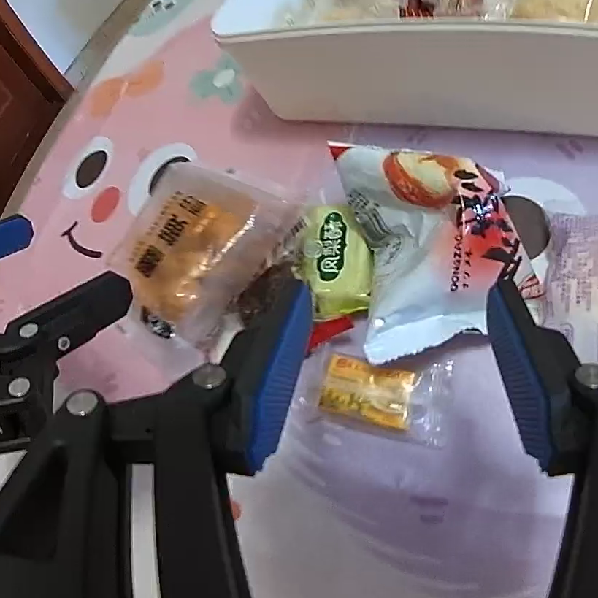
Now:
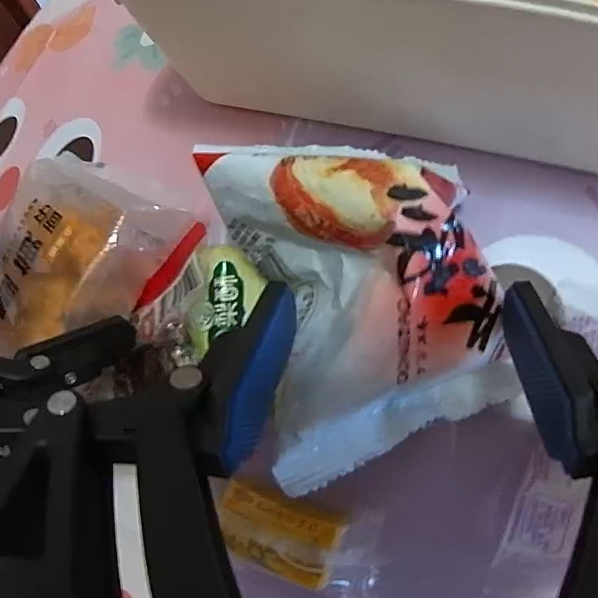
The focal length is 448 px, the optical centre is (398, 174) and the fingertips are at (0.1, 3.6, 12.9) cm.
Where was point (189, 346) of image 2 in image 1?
[303, 266]
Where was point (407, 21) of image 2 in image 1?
[425, 46]
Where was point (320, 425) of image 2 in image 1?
[398, 317]
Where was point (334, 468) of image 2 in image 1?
[405, 350]
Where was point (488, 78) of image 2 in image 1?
[478, 76]
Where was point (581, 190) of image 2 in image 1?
[553, 146]
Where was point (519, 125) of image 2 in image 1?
[502, 105]
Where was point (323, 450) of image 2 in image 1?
[397, 337]
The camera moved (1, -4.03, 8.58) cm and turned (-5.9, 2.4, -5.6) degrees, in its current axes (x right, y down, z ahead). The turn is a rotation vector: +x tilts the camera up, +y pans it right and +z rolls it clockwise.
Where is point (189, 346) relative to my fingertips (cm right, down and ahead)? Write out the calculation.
Same point in image 1: (303, 266)
Lens distortion: too large to triangulate
Estimated depth ≈ 13.0 cm
Right of the camera ≈ -7.0 cm
Down from the camera ≈ 5.8 cm
From the fingertips = (right, down, depth) - fingertips = (-7.0, 5.8, 13.0) - (0.1, 3.6, 12.9) = (-7.1, 2.2, 0.1) cm
Would the fingertips close on that exact spot? no
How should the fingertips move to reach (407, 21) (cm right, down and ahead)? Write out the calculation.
Same point in image 1: (425, 46)
Lens distortion: small
Without the rotation = (425, 46) rotated by (5.9, -2.4, 5.6) degrees = (422, -3)
Shift in y = -3 - 21 = -24 px
Pixels from centre = -3 - 174 = -177 px
Depth = (focal length · move down - pixels from centre · move ahead) / shift = (448 · (-4.03) - (-177) · 8.58) / (-24) = (-1805.44 - (-1518.66)) / (-24) = -286.78 / (-24) = 11.9 cm
Right of the camera ≈ 0.2 cm
Down from the camera ≈ -4.2 cm
From the fingertips = (right, down, depth) - fingertips = (0.2, -4.2, 11.9) - (0.1, 3.6, 12.9) = (0.1, -7.8, -1.0) cm
Would the fingertips close on that exact spot? no
